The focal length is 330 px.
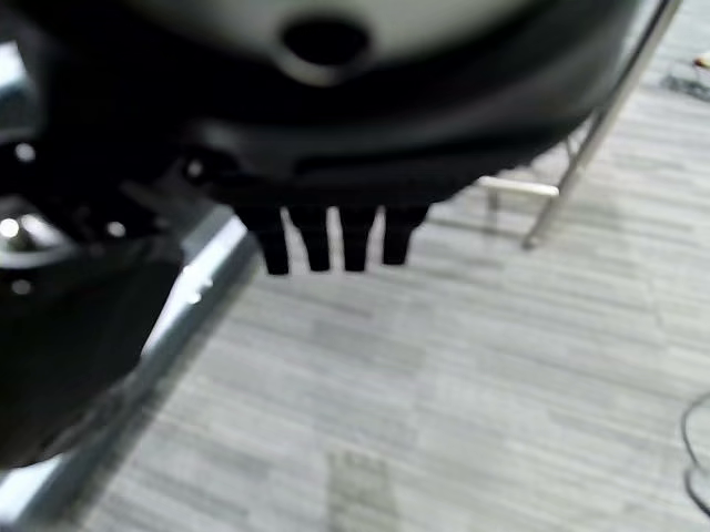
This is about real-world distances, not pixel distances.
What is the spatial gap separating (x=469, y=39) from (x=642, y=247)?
1.024 m

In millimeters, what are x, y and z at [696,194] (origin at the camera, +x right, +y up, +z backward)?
(971, 239, -925)

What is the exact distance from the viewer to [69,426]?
0.240 ft

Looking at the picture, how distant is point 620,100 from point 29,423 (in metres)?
0.862

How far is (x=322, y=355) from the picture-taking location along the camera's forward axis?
64.3cm

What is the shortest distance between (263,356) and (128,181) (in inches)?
24.28

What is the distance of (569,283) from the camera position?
2.444ft

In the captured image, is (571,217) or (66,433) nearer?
(66,433)

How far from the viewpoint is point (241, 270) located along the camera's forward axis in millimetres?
741

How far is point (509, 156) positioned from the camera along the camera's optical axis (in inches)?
2.42

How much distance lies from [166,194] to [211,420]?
0.603 m

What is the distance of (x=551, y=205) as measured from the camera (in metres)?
0.725

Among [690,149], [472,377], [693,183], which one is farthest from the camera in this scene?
[690,149]

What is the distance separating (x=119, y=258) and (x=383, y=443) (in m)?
0.565

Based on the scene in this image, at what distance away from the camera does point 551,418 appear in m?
0.572

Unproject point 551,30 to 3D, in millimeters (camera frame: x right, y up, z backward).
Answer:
(31, 39, -52)

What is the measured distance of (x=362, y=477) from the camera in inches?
20.46

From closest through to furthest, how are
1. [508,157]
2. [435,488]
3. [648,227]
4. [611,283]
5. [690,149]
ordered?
1. [508,157]
2. [435,488]
3. [611,283]
4. [648,227]
5. [690,149]

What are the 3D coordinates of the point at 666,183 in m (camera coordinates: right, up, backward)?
(0.909, 0.278, -0.955)

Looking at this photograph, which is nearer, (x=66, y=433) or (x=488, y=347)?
(x=66, y=433)

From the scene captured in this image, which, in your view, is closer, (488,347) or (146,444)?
(146,444)

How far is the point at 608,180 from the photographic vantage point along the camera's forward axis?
3.174 ft

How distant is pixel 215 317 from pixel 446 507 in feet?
1.764
